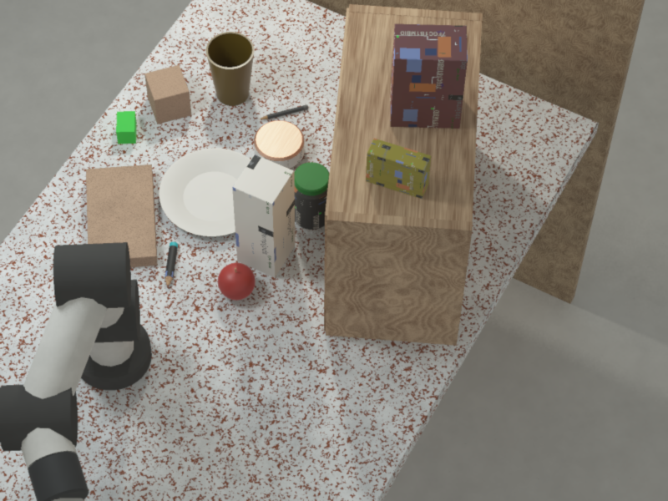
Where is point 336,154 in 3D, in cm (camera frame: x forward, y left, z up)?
(254.0, -0.4, 14.1)

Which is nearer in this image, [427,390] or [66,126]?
[427,390]

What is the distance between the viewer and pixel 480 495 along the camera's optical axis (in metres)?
3.333

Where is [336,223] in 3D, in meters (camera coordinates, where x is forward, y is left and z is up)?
(2.481, -0.004, 0.039)

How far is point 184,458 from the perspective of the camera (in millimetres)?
2623

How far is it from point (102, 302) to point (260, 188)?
34.8 cm

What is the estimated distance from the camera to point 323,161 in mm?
2932

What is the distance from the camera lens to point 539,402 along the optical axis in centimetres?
344.7

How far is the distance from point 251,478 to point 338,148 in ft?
1.679

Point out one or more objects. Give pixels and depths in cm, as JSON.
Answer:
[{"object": "cup", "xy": [230, 66], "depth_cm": 299.5}, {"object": "plate", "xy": [203, 190], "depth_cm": 289.1}]

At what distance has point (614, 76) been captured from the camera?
2971 mm

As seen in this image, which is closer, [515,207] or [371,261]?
[371,261]

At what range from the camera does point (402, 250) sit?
8.287 feet

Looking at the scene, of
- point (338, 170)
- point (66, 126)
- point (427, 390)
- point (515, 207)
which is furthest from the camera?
point (66, 126)

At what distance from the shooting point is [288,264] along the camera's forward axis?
9.244ft

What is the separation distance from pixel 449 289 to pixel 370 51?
38.2cm

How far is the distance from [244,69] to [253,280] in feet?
1.260

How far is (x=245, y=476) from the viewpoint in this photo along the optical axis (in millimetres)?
2608
